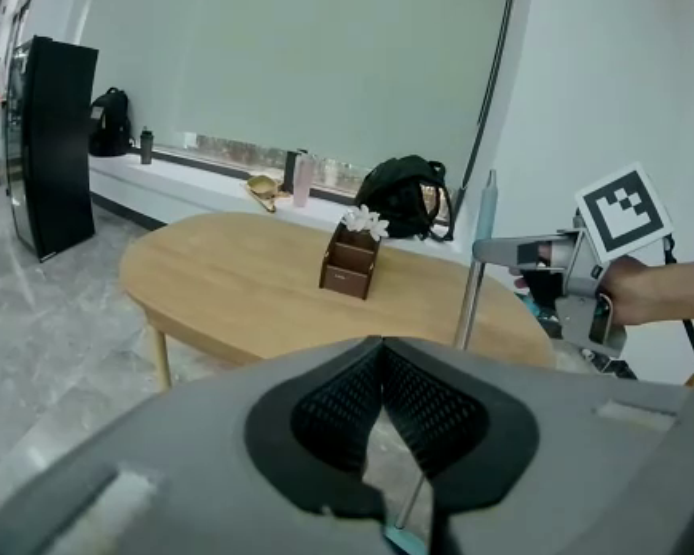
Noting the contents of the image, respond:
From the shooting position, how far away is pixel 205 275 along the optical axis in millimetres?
468

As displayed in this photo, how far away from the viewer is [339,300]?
1.605ft

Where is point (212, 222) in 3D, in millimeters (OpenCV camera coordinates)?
(-396, -146, 660)

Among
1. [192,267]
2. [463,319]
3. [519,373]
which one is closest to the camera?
[519,373]

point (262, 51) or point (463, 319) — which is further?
point (262, 51)

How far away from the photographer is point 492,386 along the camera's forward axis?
0.064 metres

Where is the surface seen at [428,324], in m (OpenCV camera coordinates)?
(0.158, 0.097, 0.467)

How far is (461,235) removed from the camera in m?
1.024

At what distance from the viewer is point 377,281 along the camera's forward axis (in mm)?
571

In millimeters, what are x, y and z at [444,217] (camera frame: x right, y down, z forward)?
(518, -308, 1187)

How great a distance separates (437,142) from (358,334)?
3.234 feet

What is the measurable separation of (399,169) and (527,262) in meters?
0.734

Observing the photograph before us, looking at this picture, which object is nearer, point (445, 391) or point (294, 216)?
point (445, 391)

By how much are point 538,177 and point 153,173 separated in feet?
6.540

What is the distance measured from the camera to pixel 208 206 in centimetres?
114.3

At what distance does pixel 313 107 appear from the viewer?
3.214 feet

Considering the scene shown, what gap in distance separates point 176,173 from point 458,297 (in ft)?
5.214

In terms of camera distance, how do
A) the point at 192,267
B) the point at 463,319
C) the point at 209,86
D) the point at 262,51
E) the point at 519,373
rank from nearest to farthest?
the point at 519,373, the point at 463,319, the point at 192,267, the point at 262,51, the point at 209,86

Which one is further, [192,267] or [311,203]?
[311,203]

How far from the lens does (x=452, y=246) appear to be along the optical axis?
1.022m

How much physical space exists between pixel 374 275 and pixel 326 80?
978 mm

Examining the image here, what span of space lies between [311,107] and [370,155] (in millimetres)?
381

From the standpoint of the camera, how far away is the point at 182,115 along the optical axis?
111.6cm
